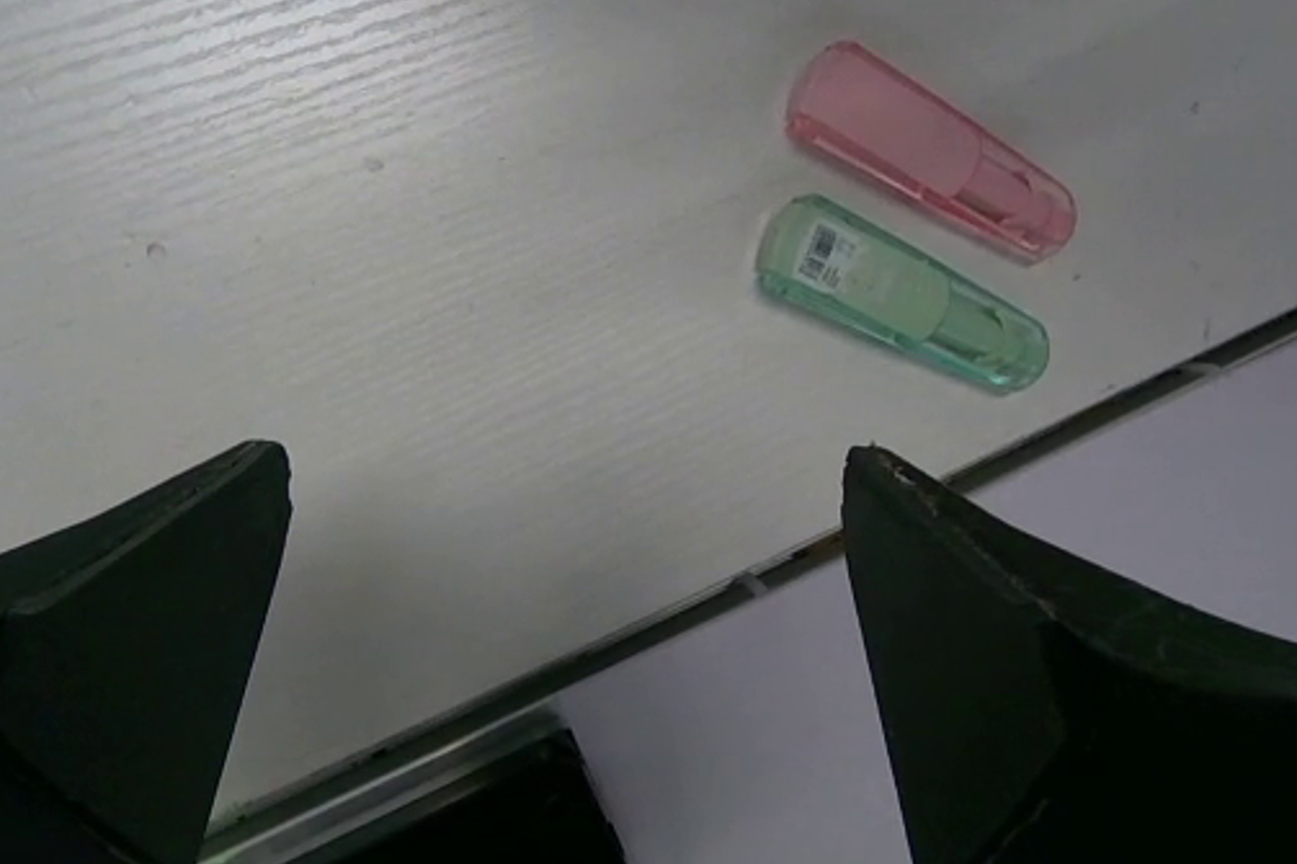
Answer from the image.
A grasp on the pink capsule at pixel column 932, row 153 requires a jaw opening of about 2.6 cm.
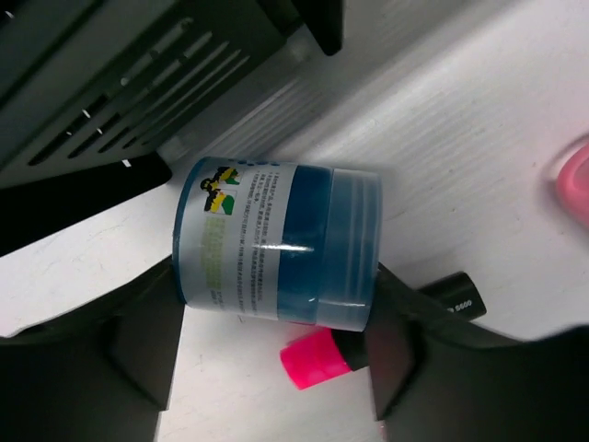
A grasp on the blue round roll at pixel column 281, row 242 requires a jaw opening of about 7.0 cm.
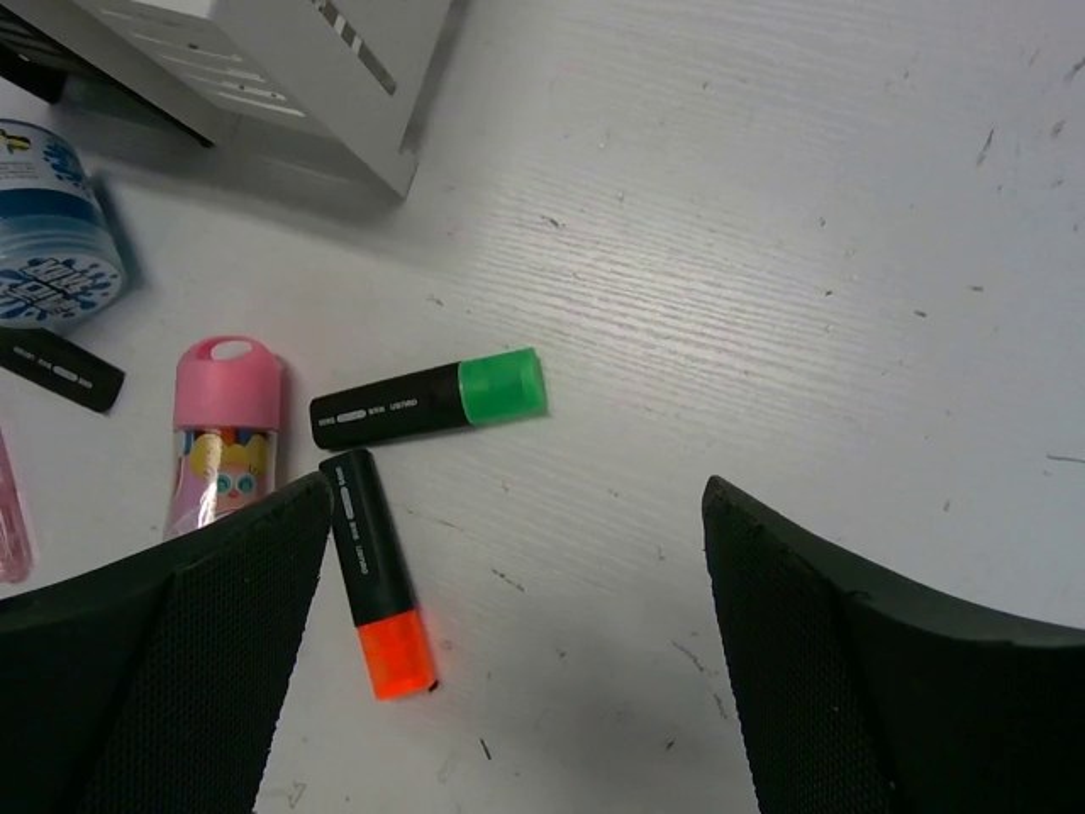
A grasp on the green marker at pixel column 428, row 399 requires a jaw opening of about 2.6 cm.
